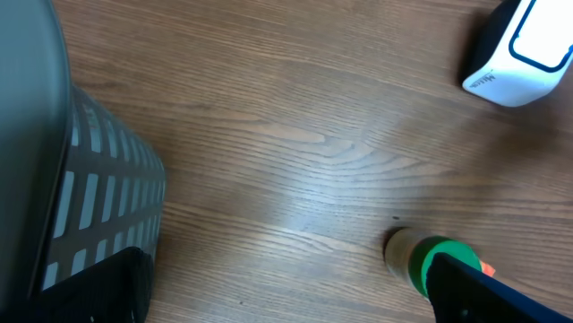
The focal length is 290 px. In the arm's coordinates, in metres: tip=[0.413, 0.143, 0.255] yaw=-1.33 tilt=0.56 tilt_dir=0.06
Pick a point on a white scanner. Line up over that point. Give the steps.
White scanner: at (519, 45)
Where the gripper would land: (261, 211)
Gap right in the image ≈ 0.289 m
Gap up in the image ≈ 0.194 m
Image right, in the arm's axes = (cos(yaw), sin(yaw)) = (cos(-1.33), sin(-1.33)) = (0.238, -0.971)
Image up, in the arm's axes = (-sin(yaw), cos(yaw)) = (0.971, 0.238)
Move = gap right · image right + gap up · image up = 0.289 · (0.238, -0.971) + 0.194 · (0.971, 0.238) = (0.257, -0.234) m
Target = tip + move = (0.413, 0.143) + (0.257, -0.234) = (0.670, -0.091) m
Length of the move = √(0.257² + (-0.234)²) = 0.348 m
Lined up before moving (within 0.02 m)? 0.348 ≥ 0.02, so no
